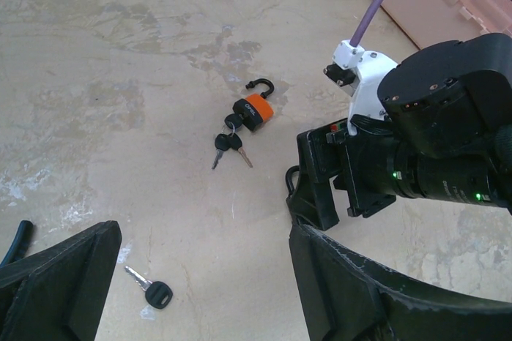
Which of the image's two halves, right or left, should you print if you want the small key located at (158, 293) in the print?
Answer: left
With 12 o'clock as straight ahead, which is closer to the direction of the small key located at (158, 293) for a viewer at the camera looking where it looks: 3 o'clock or 9 o'clock?
Answer: 9 o'clock
